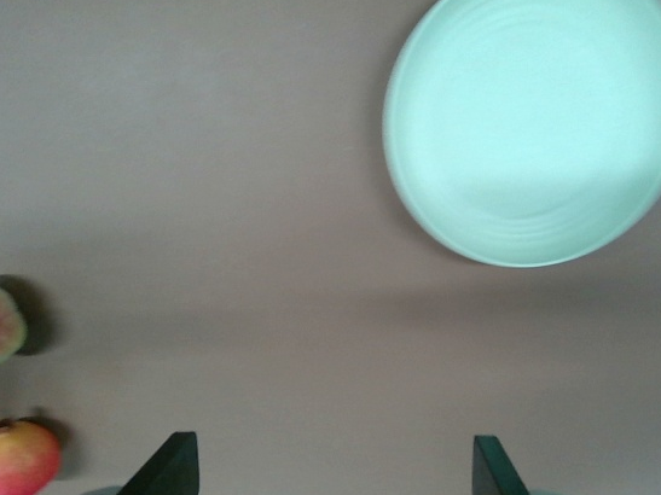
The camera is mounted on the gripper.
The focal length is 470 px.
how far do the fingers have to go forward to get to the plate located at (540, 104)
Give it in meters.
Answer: 0.224 meters
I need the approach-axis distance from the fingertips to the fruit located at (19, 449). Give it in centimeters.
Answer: 25.6 centimeters
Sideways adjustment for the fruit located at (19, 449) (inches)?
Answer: 12.3 inches to the left
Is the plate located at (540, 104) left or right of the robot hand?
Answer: Right
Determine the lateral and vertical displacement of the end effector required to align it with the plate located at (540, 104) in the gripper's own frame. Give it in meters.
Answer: 0.148 meters to the right, 0.171 meters up
